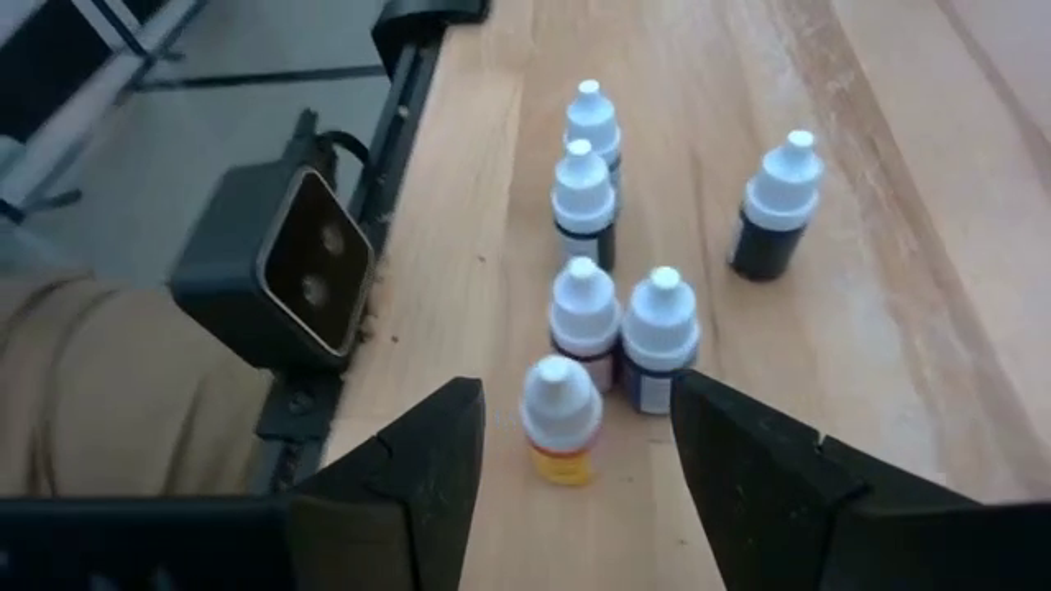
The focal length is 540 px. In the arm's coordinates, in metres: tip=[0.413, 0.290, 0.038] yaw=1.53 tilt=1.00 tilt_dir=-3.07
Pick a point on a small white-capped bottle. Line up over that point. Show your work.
Small white-capped bottle: at (585, 306)
Where the gripper would land: (580, 389)
Error right in the picture: about 0.003 m
Error up in the picture: about 0.021 m
Picture right, in the arm's axes = (cos(yaw), sin(yaw)) = (cos(1.53), sin(1.53)) = (0.041, 0.999)
Picture up, in the arm's axes = (-sin(yaw), cos(yaw)) = (-0.999, 0.041)
Move = error right * picture right + error up * picture up = 0.003 * (0.041, 0.999) + 0.021 * (-0.999, 0.041) = (-0.021, 0.004) m
New position = tip + move = (0.413, 0.290) + (-0.021, 0.004) = (0.392, 0.294) m
Distance to move = sqrt((-0.021)^2 + 0.004^2) = 0.021 m
Lined up before the move (within 0.02 m)? 0.021 >= 0.02, so no
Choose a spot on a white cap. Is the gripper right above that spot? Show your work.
White cap: at (782, 186)
Where the gripper would land: (580, 389)
Error right in the picture: about 0.055 m
Error up in the picture: about 0.055 m
Picture right, in the arm's axes = (cos(yaw), sin(yaw)) = (cos(1.53), sin(1.53)) = (0.041, 0.999)
Picture up, in the arm's axes = (-sin(yaw), cos(yaw)) = (-0.999, 0.041)
Move = error right * picture right + error up * picture up = 0.055 * (0.041, 0.999) + 0.055 * (-0.999, 0.041) = (-0.053, 0.057) m
New position = tip + move = (0.413, 0.290) + (-0.053, 0.057) = (0.360, 0.347) m
Distance to move = sqrt((-0.053)^2 + 0.057^2) = 0.078 m
Lined up (within 0.02 m)? 0.078 >= 0.02, so no
